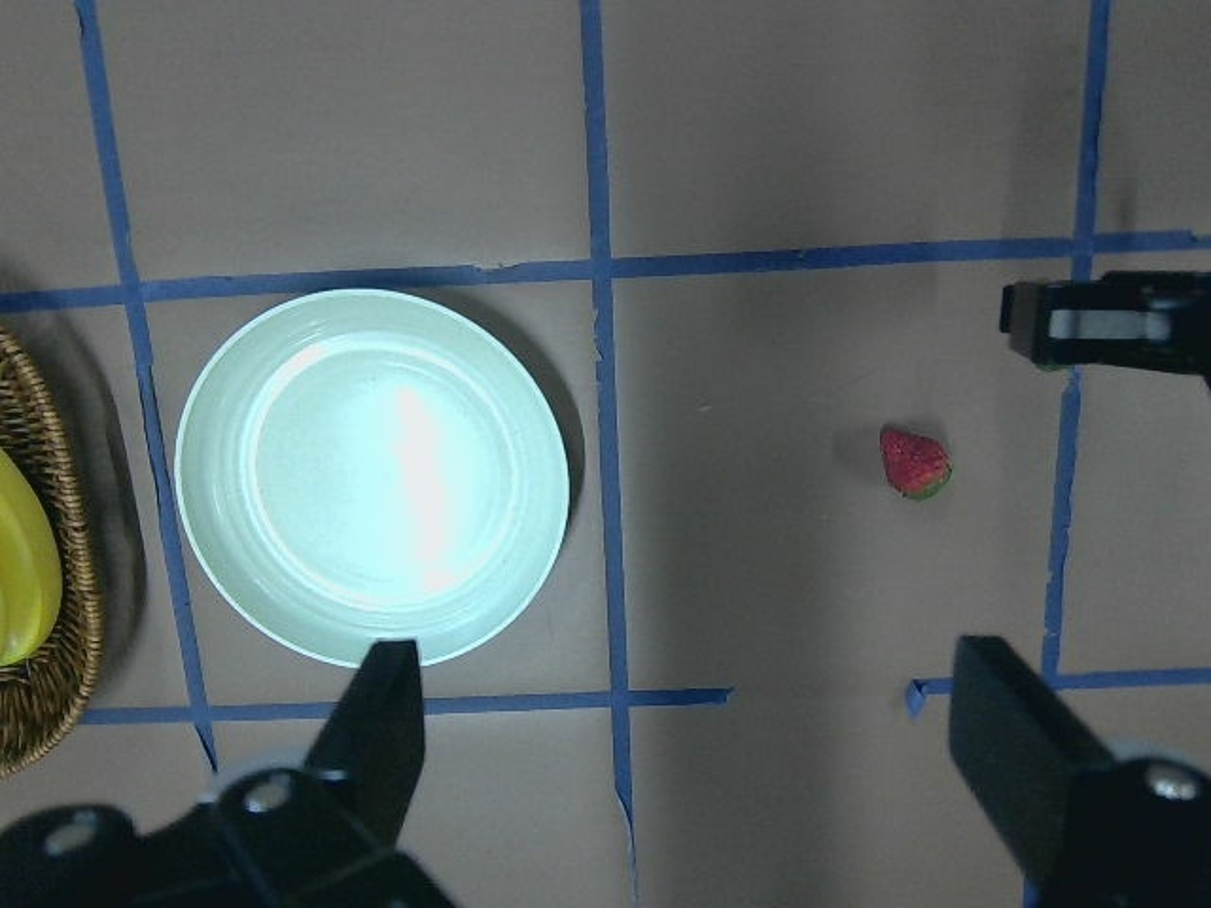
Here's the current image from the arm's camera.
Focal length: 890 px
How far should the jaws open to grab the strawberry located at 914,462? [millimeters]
30 millimeters
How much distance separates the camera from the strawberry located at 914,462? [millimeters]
436 millimeters
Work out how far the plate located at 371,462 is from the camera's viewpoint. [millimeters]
458 millimeters
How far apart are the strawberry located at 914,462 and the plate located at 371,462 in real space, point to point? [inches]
10.8 inches
